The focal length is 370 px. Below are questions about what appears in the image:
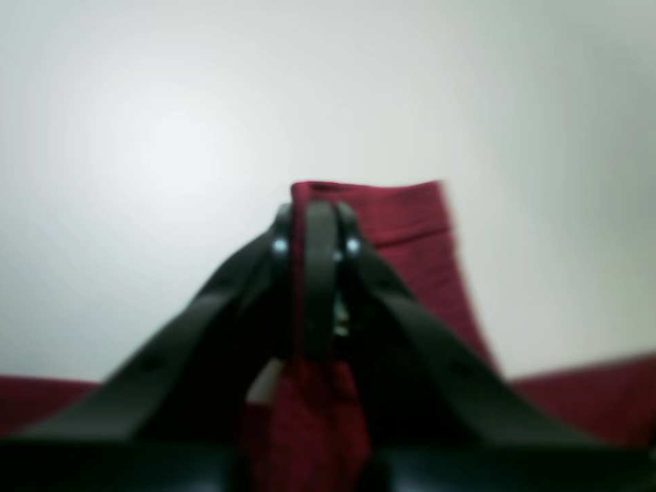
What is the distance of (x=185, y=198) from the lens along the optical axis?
5.44 inches

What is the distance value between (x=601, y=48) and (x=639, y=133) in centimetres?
5.5

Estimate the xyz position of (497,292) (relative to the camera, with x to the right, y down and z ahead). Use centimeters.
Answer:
(7.8, 2.2, 17.8)

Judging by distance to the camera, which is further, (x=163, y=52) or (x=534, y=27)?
(x=534, y=27)

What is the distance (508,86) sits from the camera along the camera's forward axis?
7.86 inches

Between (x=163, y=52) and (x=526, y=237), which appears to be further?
(x=526, y=237)

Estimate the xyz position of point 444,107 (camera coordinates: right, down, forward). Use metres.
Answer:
(0.056, -0.067, 0.184)

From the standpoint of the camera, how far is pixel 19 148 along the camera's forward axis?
0.123 metres

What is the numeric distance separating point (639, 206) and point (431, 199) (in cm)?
13.6

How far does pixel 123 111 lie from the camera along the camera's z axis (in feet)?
0.445

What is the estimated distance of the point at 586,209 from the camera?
20.5 cm

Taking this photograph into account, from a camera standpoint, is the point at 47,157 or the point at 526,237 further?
the point at 526,237

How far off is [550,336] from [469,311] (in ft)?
0.152

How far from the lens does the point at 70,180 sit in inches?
4.97

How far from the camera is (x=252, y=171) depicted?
14.8 cm

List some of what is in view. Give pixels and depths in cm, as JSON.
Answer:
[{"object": "white table", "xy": [67, 136], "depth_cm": 12.8}, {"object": "t-shirt", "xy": [402, 219], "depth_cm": 16.8}]

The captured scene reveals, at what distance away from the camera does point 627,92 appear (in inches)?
9.09

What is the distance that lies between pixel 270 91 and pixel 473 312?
0.131 meters
